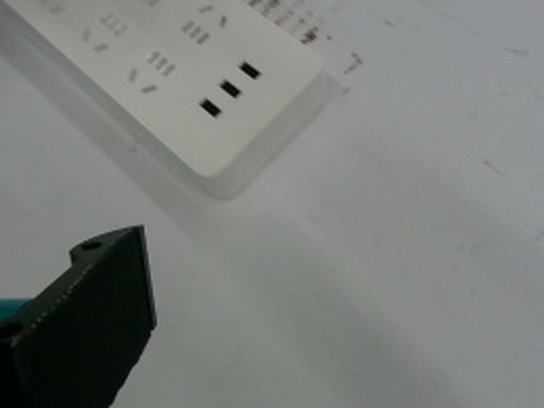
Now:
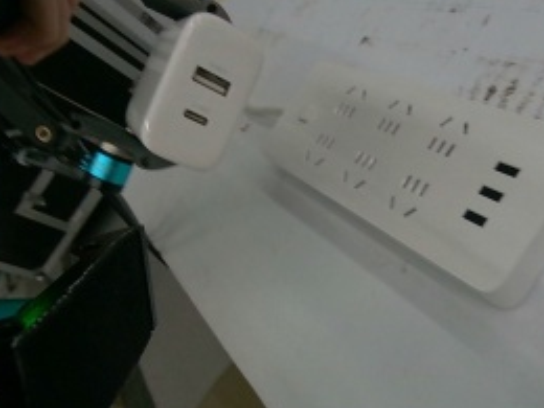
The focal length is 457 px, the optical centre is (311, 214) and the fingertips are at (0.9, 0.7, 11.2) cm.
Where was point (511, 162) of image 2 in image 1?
[255, 65]
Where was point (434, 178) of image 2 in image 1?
[181, 62]
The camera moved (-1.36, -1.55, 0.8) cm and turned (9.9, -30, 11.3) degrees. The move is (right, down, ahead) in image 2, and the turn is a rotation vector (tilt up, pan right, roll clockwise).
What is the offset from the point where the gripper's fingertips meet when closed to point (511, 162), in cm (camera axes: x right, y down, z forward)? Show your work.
Same point in image 1: (255, 65)
Lens distortion: small, but there's too little parallax to triangulate reliably
Estimated depth ~ 21.8 cm
Right of the camera = (x - centre x) * depth / focal length = (511 - 311) * 21.8 / 457 = 9.5 cm
Down from the camera = (y - centre y) * depth / focal length = (162 - 214) * 21.8 / 457 = -2.5 cm
Offset = (right, down, depth) - fingertips = (9.5, -2.5, 21.8) - (0.9, 0.7, 11.2) = (8.6, -3.2, 10.6) cm
Would closing now pinch that exact spot? no
